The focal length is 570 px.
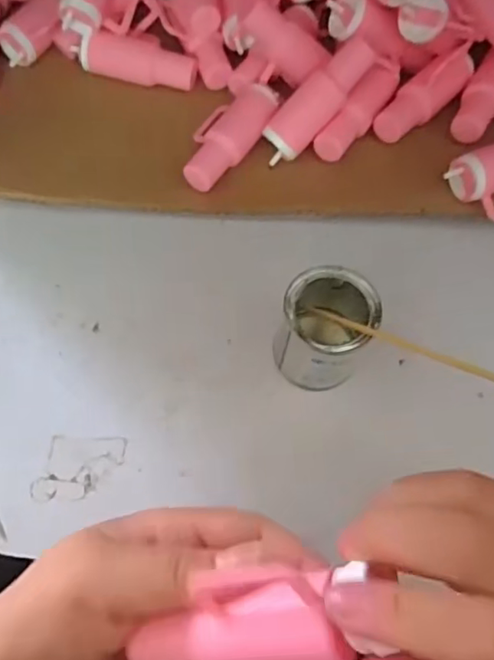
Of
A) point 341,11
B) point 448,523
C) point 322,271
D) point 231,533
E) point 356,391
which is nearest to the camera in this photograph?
point 448,523

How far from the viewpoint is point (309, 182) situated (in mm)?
397

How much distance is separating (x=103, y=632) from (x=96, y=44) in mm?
381

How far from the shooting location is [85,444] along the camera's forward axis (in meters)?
0.328

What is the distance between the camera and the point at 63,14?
39.0 centimetres

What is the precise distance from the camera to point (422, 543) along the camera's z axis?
16.1cm

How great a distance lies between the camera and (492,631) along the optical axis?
5.61 inches

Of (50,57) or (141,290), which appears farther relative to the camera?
(50,57)

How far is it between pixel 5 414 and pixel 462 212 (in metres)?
0.320

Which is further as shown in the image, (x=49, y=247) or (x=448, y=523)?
(x=49, y=247)

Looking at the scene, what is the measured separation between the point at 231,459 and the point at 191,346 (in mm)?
76

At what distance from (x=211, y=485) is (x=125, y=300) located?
13.2 centimetres

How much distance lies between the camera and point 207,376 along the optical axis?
351 millimetres

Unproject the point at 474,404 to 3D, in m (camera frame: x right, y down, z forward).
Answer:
(0.139, 0.046, 0.354)

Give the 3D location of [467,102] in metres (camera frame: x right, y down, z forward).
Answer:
(0.151, -0.156, 0.408)

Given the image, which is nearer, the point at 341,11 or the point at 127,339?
the point at 127,339

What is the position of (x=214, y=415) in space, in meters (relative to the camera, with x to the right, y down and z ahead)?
(-0.020, 0.052, 0.341)

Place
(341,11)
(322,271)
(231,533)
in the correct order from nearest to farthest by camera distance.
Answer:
1. (231,533)
2. (322,271)
3. (341,11)

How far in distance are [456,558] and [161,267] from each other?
0.271 metres

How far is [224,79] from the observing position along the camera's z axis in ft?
1.370

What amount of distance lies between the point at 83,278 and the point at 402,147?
0.236m

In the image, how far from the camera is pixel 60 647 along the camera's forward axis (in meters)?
0.179

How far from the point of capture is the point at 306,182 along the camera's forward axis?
1.301 ft
